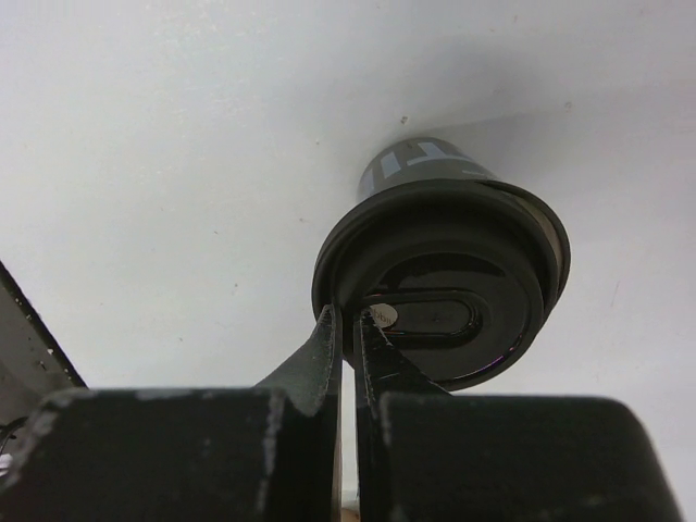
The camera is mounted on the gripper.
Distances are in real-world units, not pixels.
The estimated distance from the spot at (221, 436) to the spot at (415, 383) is 5.4 cm.
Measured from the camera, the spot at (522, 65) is 20.7 cm away.
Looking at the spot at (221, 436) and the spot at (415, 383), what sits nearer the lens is the spot at (221, 436).
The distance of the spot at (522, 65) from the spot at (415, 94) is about 5.4 cm.
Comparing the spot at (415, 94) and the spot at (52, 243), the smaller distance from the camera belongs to the spot at (415, 94).
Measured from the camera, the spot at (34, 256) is 25.4 cm away.
